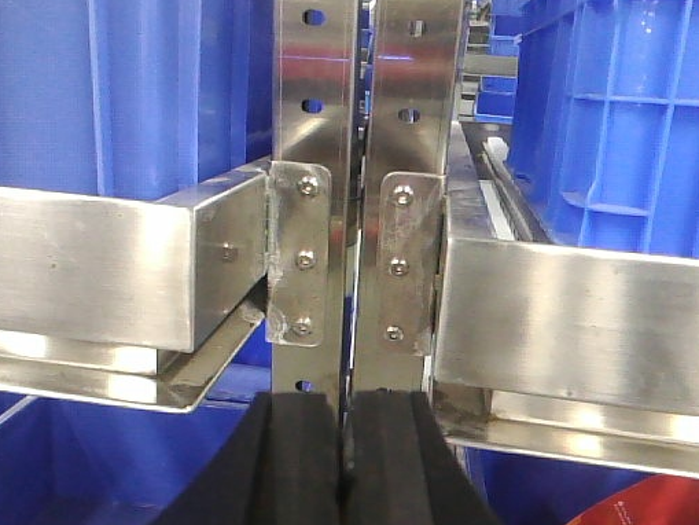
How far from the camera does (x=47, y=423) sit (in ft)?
3.005

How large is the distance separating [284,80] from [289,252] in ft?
0.358

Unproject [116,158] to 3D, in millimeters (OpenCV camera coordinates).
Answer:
(-115, -51, 328)

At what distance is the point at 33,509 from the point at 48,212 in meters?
0.762

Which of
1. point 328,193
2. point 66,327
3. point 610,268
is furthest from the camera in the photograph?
point 328,193

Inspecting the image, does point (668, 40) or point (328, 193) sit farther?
point (328, 193)

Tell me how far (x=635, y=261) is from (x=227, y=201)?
19.4cm

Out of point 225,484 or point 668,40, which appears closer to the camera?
point 225,484

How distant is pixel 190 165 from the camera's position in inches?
13.85

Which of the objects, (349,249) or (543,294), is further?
(349,249)

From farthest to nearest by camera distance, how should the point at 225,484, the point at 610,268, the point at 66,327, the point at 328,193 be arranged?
1. the point at 328,193
2. the point at 66,327
3. the point at 610,268
4. the point at 225,484

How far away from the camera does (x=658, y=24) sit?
0.319 meters

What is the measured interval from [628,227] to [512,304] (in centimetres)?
9.2

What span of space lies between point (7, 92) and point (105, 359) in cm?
14.0

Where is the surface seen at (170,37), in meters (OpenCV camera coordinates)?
(-0.088, -0.111, 0.326)

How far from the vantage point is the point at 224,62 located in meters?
0.392

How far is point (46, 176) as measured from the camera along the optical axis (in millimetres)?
333

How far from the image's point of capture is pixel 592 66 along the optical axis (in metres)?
0.349

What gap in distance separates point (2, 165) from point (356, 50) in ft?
0.650

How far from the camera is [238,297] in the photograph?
387mm

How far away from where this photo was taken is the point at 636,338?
0.956ft

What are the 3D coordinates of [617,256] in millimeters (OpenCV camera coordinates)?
(112, -3, 286)

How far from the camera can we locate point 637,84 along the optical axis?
0.329 meters
